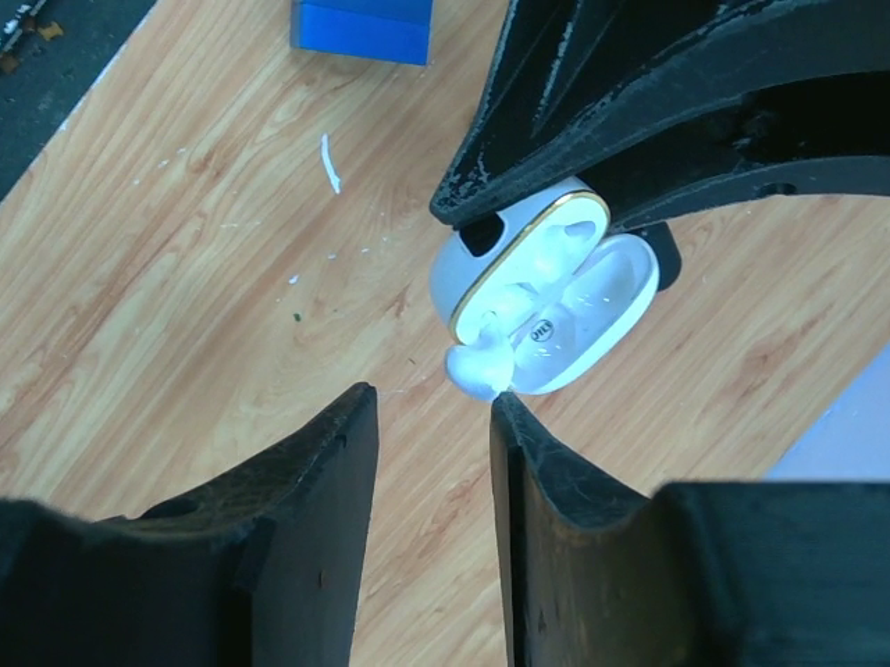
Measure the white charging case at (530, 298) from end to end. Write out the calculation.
Actual size ~ 5.6 cm
Endpoints: (453, 336), (646, 243)
Apparent size = sqrt((646 - 453)**2 + (336 - 243)**2) = 214 px
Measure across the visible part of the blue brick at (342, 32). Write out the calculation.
Actual size ~ 6.8 cm
Endpoints: (291, 32), (430, 32)
Apparent size = 430 - 291 = 139 px
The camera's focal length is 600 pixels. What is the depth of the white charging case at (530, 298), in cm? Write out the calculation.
Distance from the camera = focal length * actual size / apparent size = 600 * 5.6 / 214 = 15.7 cm
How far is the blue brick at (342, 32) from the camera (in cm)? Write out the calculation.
Distance from the camera = focal length * actual size / apparent size = 600 * 6.8 / 139 = 29.4 cm
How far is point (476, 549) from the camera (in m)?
0.529
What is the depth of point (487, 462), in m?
0.488
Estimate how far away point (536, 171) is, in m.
0.144
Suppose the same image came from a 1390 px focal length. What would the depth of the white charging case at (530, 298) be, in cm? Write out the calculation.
Distance from the camera = focal length * actual size / apparent size = 1390 * 5.6 / 214 = 36.4 cm
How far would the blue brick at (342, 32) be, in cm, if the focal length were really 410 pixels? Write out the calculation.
Distance from the camera = focal length * actual size / apparent size = 410 * 6.8 / 139 = 20.1 cm
